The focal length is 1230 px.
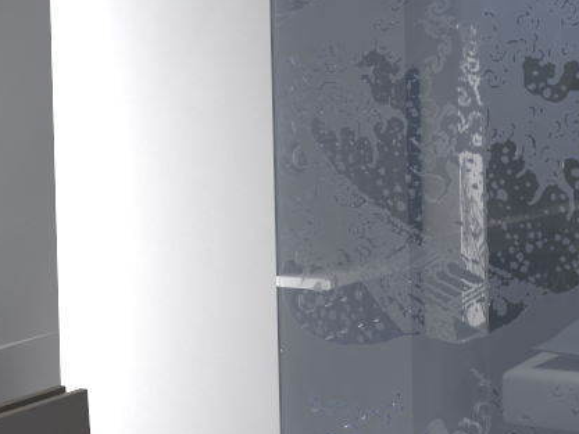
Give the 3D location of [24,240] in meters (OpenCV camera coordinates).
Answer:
(-0.59, 0.05, 2.72)

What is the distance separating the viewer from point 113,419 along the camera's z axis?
4.03 m

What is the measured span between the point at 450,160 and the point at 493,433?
0.73 metres

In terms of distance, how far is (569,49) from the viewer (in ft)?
10.2

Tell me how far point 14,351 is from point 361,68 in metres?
1.30

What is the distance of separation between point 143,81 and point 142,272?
1.99 feet

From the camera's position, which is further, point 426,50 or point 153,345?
point 153,345

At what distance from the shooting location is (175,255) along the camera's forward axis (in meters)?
3.84

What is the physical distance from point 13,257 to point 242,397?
1246mm

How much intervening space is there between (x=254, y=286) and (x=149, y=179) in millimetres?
497

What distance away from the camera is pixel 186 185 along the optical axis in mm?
3794

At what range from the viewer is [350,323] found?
139 inches

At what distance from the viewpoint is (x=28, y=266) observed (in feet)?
8.98

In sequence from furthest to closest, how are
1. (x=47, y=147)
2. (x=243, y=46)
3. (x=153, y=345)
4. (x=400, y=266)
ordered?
(x=153, y=345), (x=243, y=46), (x=400, y=266), (x=47, y=147)

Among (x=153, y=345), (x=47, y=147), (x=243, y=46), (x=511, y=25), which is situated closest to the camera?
(x=47, y=147)

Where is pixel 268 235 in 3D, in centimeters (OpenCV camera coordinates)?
(-6, 5, 366)

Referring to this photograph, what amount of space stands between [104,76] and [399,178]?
43.0 inches

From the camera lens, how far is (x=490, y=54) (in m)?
3.23

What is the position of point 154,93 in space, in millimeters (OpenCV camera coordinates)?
(-422, -387, 3824)

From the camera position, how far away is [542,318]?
3230mm

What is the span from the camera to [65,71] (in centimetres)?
400

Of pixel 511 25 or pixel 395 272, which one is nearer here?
pixel 511 25
